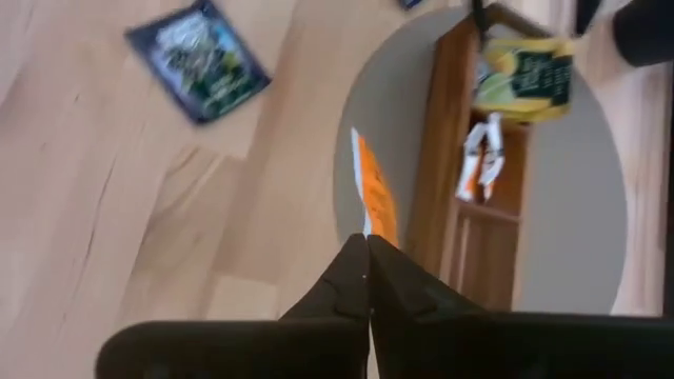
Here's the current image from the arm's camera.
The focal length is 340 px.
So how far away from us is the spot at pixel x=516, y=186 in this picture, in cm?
27.9
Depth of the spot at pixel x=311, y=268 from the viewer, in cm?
25.3
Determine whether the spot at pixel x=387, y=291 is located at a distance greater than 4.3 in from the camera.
Nope
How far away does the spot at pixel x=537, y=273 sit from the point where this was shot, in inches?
13.4
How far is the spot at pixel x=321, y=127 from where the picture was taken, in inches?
10.5
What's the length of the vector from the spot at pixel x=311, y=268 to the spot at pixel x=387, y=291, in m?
0.183
